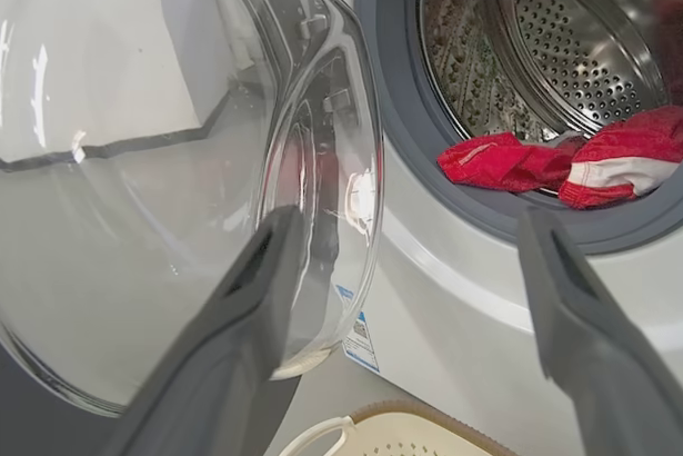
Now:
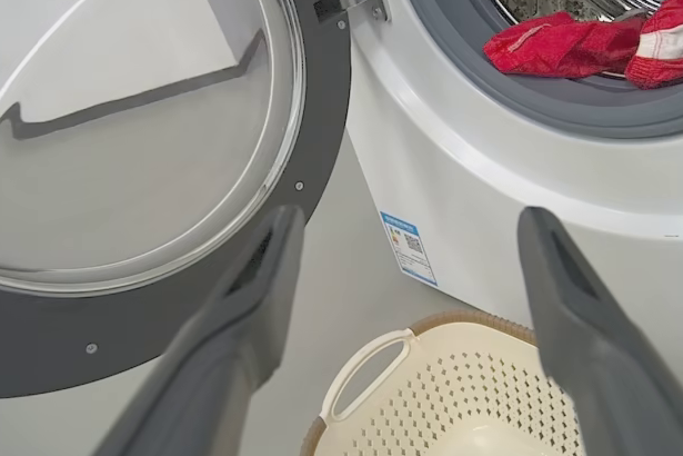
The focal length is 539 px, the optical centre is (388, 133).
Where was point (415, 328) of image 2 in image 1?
[355, 416]
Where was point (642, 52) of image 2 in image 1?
[573, 179]
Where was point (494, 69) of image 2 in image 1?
[446, 179]
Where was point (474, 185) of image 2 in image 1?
[421, 280]
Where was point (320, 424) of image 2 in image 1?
out of view
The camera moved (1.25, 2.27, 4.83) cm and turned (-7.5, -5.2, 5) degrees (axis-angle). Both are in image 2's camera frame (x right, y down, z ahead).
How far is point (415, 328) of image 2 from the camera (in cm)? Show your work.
Same point in image 1: (355, 416)
Lens distortion: small
Without the rotation = (355, 416) rotated by (7.5, 5.2, -5) degrees = (425, 331)
Disparity in x = 425 − 415 = 10 px
Pixels from centre = 425 − 388 = 37 px
Depth = (focal length × move right − pixels from centre × move ahead) ÷ disparity = (539 × 1.25 − 37 × 4.83) ÷ 10 = (673.75 − 178.71) ÷ 10 = 495.04 ÷ 10 = 49.5 cm
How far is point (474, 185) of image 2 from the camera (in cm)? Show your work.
Same point in image 1: (421, 280)
Lens distortion: small
Without the rotation = (421, 280) rotated by (7.5, 5.2, -5) degrees = (479, 202)
Disparity in y = 202 − 185 = 17 px
Pixels from centre = 202 − 133 = 69 px
Depth = (focal length × move down − pixels from centre × move ahead) ÷ disparity = (539 × 2.27 − 69 × 4.83) ÷ 17 = (1223.53 − 333.27) ÷ 17 = 890.26 ÷ 17 = 52.4 cm
